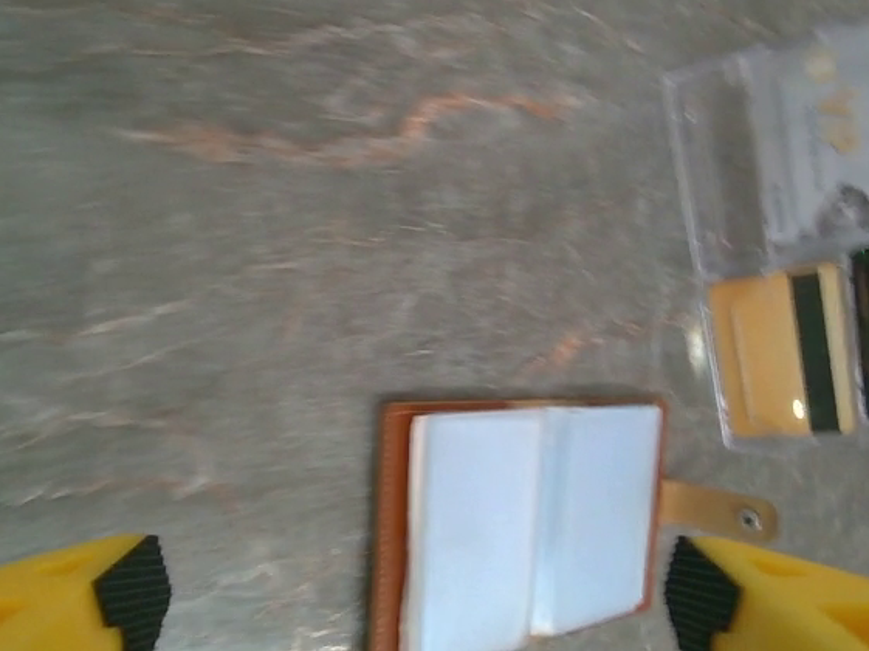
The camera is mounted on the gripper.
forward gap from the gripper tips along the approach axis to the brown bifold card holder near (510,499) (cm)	11.9
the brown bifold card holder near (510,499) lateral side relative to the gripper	right
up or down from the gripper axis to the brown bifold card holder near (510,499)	down
